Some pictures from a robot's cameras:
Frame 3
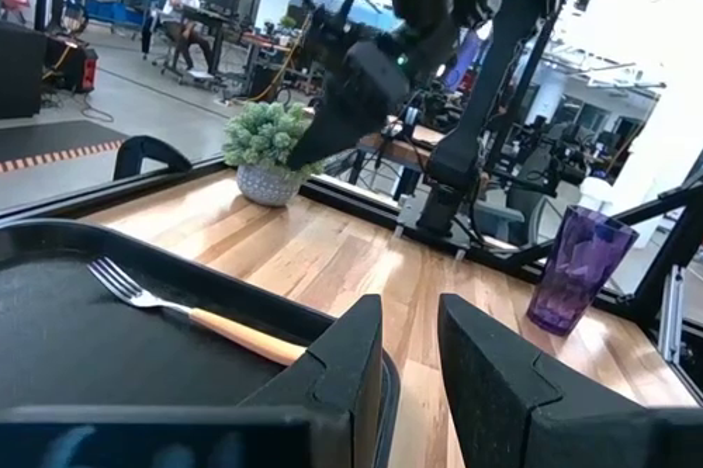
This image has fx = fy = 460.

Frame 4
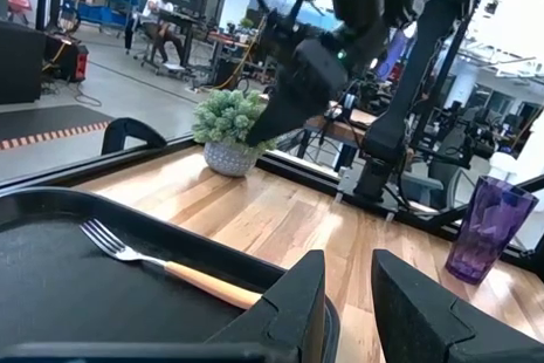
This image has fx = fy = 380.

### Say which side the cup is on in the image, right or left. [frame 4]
right

